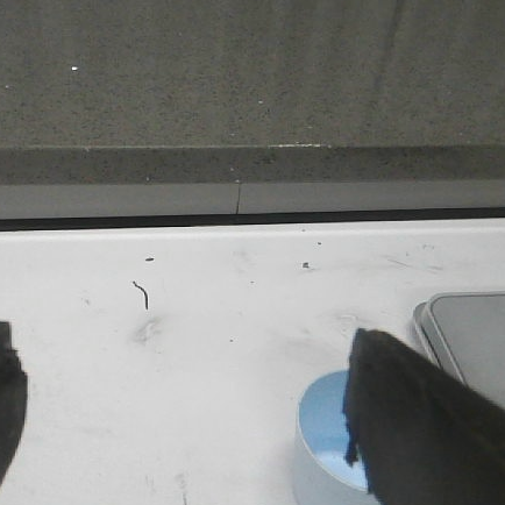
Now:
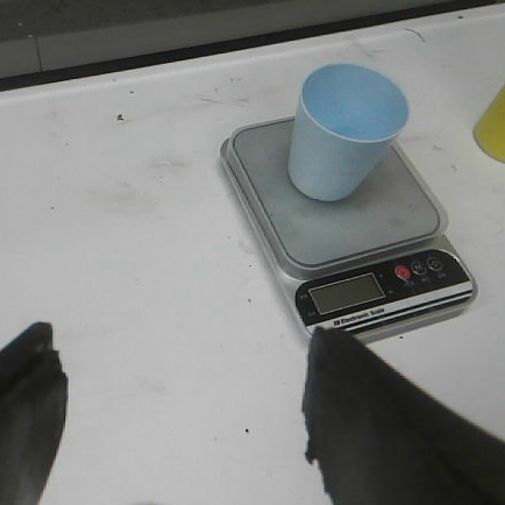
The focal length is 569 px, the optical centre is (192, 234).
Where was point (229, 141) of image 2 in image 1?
[426, 305]
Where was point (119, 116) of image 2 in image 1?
[304, 264]
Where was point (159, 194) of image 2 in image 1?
[341, 348]
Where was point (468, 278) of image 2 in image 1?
out of view
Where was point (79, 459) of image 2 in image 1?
out of view
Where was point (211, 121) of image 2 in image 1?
[400, 283]
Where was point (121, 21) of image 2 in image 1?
[323, 178]
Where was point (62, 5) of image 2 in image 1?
[273, 157]
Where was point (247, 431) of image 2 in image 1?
out of view
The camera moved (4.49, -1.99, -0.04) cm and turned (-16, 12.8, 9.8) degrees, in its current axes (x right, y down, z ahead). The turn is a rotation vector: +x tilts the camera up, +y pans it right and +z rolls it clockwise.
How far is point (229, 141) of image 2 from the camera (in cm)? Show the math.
Same point in image 1: (426, 305)
Lens distortion: small
Without the rotation = (426, 305) rotated by (16, -12.8, -9.8) degrees = (284, 117)
Parallax in x = 284 - 229 = 55 px
Pixels from centre = 284 - 192 = 92 px
Depth = (focal length * move right - pixels from centre * move ahead) / parallax = (569 * 4.49 - 92 * (-0.04)) / 55 = (2554.81 - (-3.68)) / 55 = 2558.49 / 55 = 46.5 cm
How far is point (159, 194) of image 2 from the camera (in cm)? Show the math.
Same point in image 1: (341, 348)
Lens distortion: small
Without the rotation = (341, 348) rotated by (16, -12.8, -9.8) degrees = (212, 171)
Parallax in x = 212 - 159 = 53 px
Pixels from centre = 212 - 192 = 20 px
Depth = (focal length * move right - pixels from centre * move ahead) / parallax = (569 * 4.49 - 20 * (-0.04)) / 53 = (2554.81 - (-0.8)) / 53 = 2555.61 / 53 = 48.2 cm
